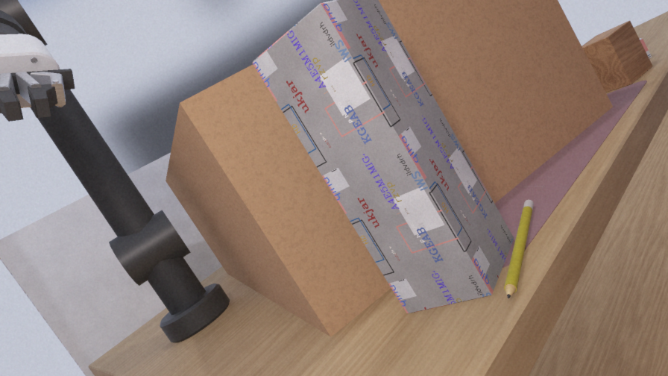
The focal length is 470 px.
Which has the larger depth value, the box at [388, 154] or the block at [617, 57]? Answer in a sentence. In terms of distance to the camera, between the box at [388, 154] and the block at [617, 57] the larger belongs to the block.
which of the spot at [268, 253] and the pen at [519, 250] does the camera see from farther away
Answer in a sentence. Seen from the camera, of the spot at [268, 253] and the pen at [519, 250] the further one is the spot at [268, 253].
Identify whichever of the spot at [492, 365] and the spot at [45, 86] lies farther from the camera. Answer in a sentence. Of the spot at [492, 365] and the spot at [45, 86], the one sitting further away is the spot at [45, 86].
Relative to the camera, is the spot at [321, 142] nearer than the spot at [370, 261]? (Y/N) Y.
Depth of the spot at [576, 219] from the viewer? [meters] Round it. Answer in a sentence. Along the camera's viewing axis, the spot at [576, 219] is 0.33 meters out.
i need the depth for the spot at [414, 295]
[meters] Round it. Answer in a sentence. In camera coordinates, the spot at [414, 295] has a depth of 0.33 meters.
